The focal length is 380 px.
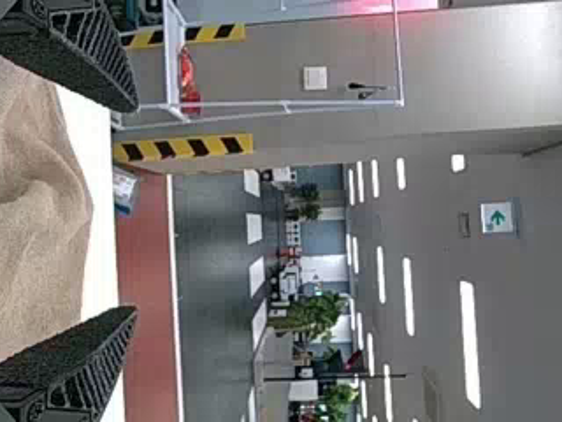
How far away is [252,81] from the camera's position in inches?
81.78

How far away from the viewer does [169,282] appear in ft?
9.79

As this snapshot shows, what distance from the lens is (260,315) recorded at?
7586 millimetres

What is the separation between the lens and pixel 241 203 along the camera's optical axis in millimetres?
6320

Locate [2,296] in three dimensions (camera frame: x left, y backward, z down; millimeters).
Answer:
(229, -315, 70)

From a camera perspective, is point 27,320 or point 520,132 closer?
point 27,320

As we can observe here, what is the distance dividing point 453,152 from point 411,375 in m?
5.03

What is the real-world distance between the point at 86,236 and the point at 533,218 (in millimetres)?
3032

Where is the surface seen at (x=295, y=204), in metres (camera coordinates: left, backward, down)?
(-0.375, -9.402, -0.153)

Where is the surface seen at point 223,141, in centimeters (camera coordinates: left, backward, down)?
(31.1, -209.1, -38.1)

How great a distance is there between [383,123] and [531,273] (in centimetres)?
176.9

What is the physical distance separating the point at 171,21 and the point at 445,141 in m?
1.63

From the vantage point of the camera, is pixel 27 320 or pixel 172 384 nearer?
pixel 27 320

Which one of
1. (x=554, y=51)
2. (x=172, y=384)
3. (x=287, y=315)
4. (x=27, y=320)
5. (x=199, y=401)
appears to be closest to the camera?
(x=27, y=320)

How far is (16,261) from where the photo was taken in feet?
1.05

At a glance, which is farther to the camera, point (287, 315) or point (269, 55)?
point (287, 315)

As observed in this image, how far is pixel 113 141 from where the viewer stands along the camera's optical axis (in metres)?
2.13

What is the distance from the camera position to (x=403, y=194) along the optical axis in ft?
20.69

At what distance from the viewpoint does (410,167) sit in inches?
226.89

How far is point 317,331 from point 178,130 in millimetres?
7276

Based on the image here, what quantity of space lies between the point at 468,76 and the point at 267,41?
108.9 cm

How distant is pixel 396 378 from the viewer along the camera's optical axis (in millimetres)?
7556

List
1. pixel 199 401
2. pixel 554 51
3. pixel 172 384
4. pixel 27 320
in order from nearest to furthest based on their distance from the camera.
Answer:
1. pixel 27 320
2. pixel 554 51
3. pixel 172 384
4. pixel 199 401
